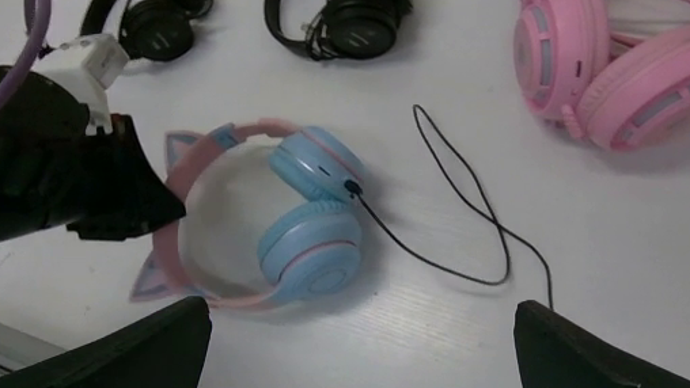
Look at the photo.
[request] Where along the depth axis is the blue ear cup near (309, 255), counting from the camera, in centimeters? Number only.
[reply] 40.8
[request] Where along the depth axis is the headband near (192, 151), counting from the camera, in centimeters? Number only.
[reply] 49.5
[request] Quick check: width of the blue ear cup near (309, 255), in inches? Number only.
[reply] 3.2
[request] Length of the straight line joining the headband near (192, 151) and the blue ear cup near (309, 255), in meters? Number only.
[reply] 0.177
